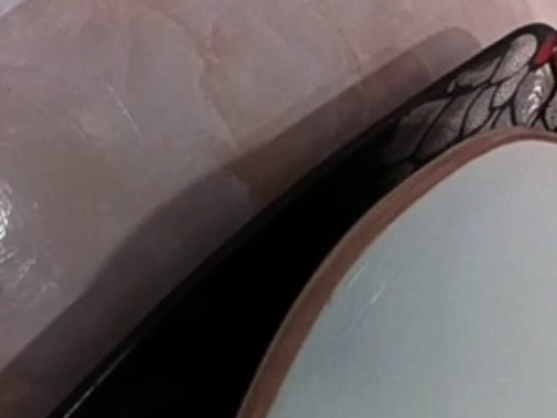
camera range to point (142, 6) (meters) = 0.131
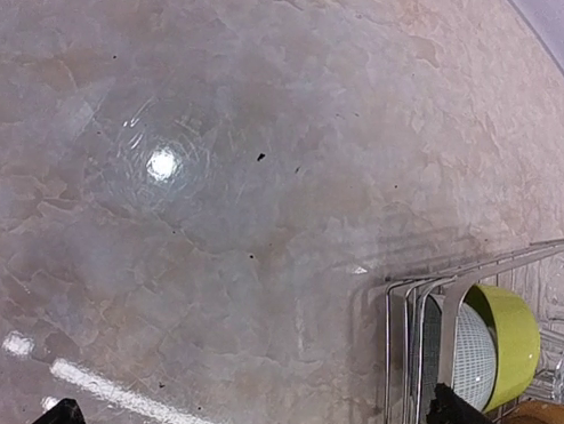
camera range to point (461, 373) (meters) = 0.225
